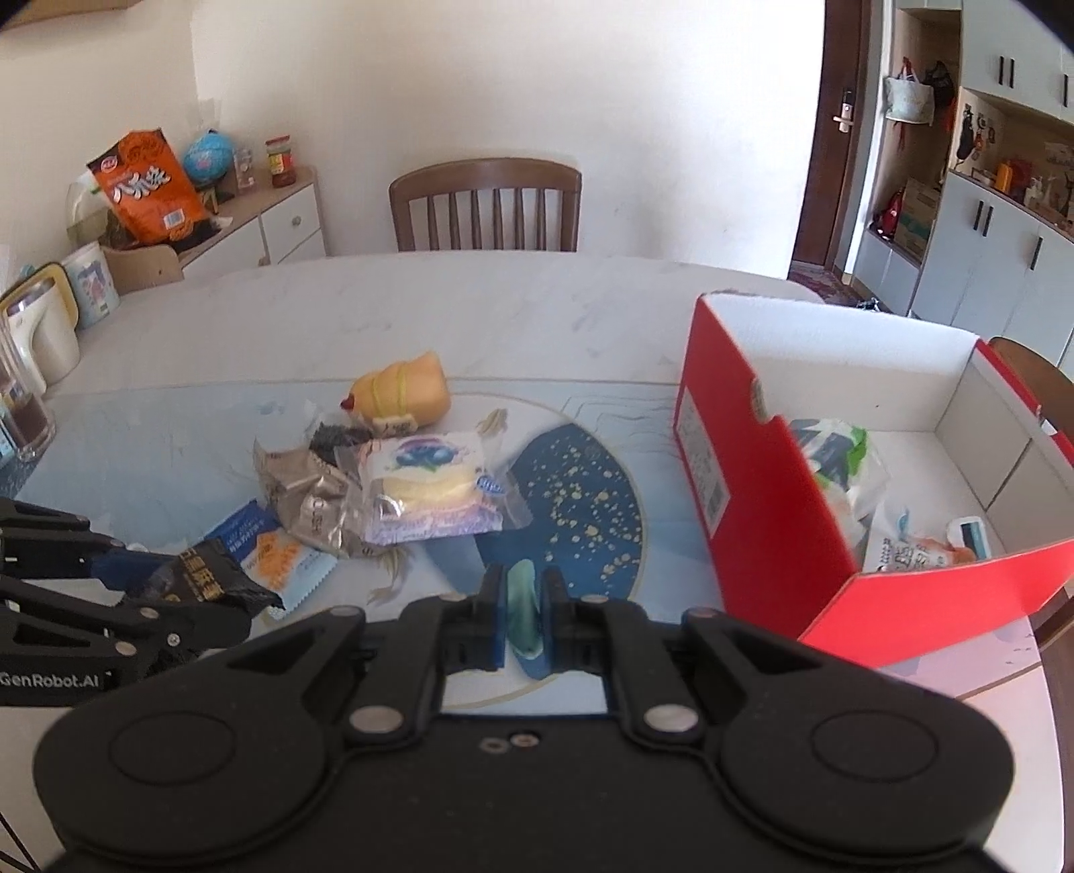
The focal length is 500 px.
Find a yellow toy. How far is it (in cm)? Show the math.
Pixel: (401, 398)
Edge pixels: (355, 416), (446, 381)
Size in pixels = √((446 − 355)² + (416 − 381)²) = 97 px
True size ≈ 6.7 cm
Distance from the camera = focal length × true size ÷ size in pixels = 500 × 6.7 ÷ 97 = 34.5 cm
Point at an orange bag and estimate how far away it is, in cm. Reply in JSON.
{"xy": [139, 174], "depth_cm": 53.3}
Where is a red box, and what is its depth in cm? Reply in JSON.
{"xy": [755, 380], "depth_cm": 21.8}
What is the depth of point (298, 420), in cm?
36.9
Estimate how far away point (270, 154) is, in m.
0.954
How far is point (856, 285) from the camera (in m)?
2.384
